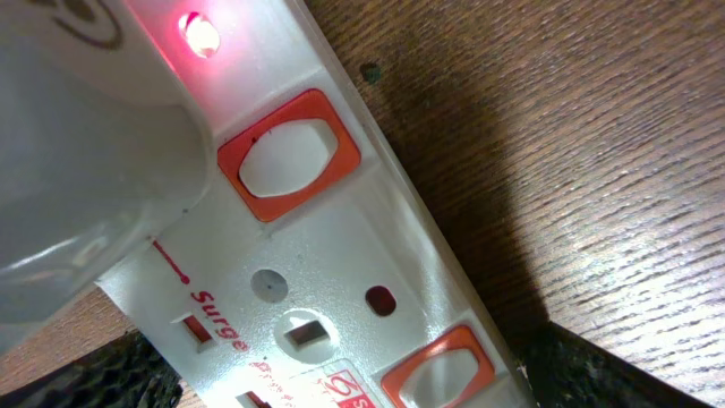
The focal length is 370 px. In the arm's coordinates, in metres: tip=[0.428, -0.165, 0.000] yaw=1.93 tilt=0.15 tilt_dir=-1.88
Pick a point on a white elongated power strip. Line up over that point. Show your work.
White elongated power strip: pixel (298, 296)
Going straight down, the gripper lands at: (358, 337)
Gap right in the picture ≈ -0.009 m
Gap up in the picture ≈ 0.024 m
Picture right, in the arm's axes = (cos(yaw), sin(yaw)) = (cos(1.93), sin(1.93)) = (-0.352, 0.936)
Picture up, in the arm's axes = (-sin(yaw), cos(yaw)) = (-0.936, -0.352)
Move = gap right × picture right + gap up × picture up = -0.009 × (-0.352, 0.936) + 0.024 × (-0.936, -0.352) = (-0.019, -0.017) m
Goal = tip + move = (0.428, -0.165) + (-0.019, -0.017) = (0.409, -0.182) m
Length of the move = √((-0.019)² + (-0.017)²) = 0.025 m
Lined up before the move (within 0.02 m)? 0.025 ≥ 0.02, so no
